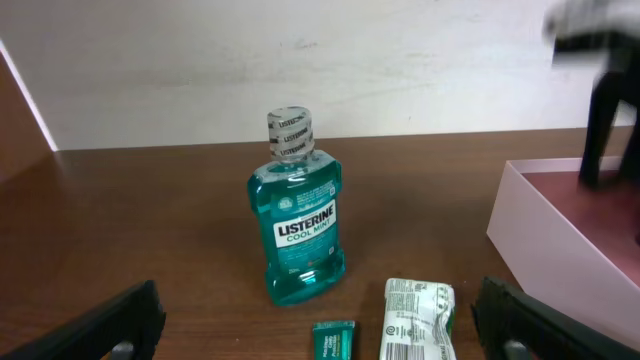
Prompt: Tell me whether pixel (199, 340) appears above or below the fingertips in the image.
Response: Pixel (199, 340) appears below the fingertips in the image.

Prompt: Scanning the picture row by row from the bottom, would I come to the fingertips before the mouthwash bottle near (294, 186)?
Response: Yes.

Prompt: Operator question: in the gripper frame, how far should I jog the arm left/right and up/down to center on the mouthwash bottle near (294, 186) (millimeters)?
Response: To center the mouthwash bottle near (294, 186) on the tool axis, the gripper moves 19 mm left and 36 mm down.

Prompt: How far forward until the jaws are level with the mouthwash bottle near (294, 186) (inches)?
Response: Depth-wise, along the approach, the mouthwash bottle near (294, 186) lies in front of the fingers by 5.5 in.

